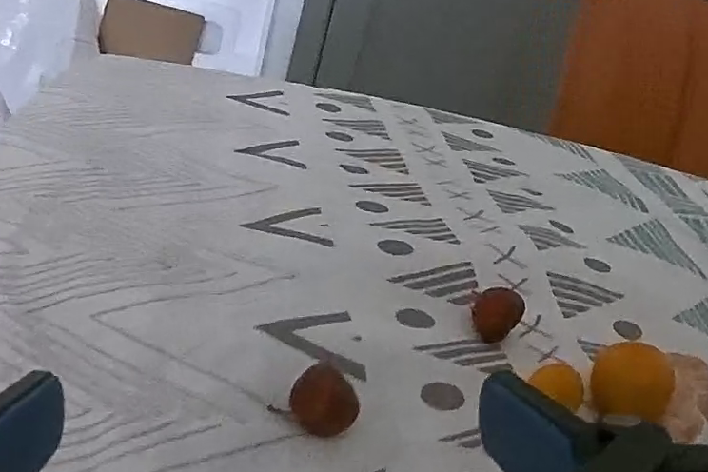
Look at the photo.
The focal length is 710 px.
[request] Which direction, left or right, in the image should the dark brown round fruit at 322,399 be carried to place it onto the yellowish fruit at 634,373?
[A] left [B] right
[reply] B
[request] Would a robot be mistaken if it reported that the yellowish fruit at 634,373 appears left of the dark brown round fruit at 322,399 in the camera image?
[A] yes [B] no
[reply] A
